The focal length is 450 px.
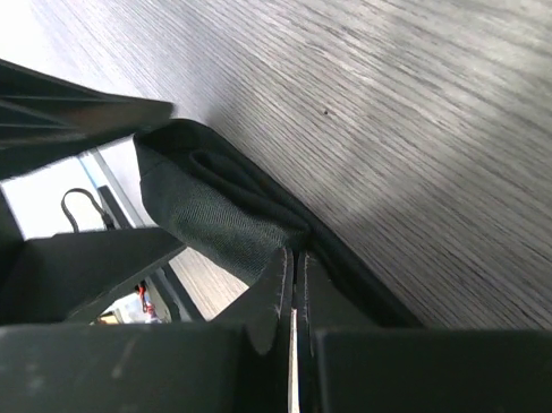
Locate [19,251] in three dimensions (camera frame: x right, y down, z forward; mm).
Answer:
(-120, 21, 216)

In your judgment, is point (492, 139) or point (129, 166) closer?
point (492, 139)

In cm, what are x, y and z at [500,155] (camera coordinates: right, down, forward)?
(4.2, -1.0, 8.0)

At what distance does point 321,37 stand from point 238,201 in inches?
2.68

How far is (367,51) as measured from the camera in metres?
0.100

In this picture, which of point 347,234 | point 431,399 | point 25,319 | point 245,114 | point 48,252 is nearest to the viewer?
point 431,399

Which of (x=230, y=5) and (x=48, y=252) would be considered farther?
(x=48, y=252)

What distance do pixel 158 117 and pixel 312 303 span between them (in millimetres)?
110

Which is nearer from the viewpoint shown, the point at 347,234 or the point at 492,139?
the point at 492,139

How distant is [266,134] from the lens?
0.155 m

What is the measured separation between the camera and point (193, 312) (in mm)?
356

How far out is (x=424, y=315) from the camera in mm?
115

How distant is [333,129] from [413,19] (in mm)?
40

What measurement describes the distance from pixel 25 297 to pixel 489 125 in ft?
0.637

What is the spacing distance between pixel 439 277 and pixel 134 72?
22.5 cm

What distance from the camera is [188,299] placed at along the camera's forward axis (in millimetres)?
360

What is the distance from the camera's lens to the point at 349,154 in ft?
0.391

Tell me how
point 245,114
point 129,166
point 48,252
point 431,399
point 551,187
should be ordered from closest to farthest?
point 431,399 → point 551,187 → point 245,114 → point 48,252 → point 129,166

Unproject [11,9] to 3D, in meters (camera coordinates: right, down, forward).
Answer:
(-0.313, -0.235, 0.545)

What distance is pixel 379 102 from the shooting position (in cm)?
10.2

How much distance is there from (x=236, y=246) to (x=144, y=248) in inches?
2.93

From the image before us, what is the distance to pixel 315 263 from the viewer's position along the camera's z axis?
12.8 centimetres

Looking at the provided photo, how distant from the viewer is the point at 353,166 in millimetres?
119
